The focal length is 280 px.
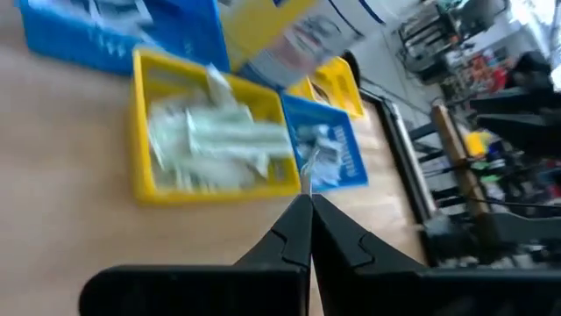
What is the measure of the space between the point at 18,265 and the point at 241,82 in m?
0.21

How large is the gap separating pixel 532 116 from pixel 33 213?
47.1 centimetres

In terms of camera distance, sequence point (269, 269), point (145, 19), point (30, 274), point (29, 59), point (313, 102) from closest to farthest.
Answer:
point (269, 269)
point (30, 274)
point (29, 59)
point (145, 19)
point (313, 102)

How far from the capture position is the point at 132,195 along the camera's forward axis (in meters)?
0.22

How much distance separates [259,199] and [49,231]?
0.18m

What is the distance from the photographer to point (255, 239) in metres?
0.29

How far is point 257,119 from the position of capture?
12.57 inches

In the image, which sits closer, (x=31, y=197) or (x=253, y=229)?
(x=31, y=197)

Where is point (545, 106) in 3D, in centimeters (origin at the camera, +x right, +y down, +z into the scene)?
(31.1, -6.3, 33.2)

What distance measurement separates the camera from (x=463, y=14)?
3.29 metres

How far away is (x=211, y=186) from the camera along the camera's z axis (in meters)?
0.22

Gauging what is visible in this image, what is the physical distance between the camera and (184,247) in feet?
0.78

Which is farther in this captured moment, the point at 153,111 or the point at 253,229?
the point at 253,229

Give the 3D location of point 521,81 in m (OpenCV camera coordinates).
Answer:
(0.301, -0.099, 0.353)

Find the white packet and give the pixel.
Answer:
(306, 179)

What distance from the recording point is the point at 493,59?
10.566 feet

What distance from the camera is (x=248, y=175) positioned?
0.770ft

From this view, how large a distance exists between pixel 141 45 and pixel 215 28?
0.09 m
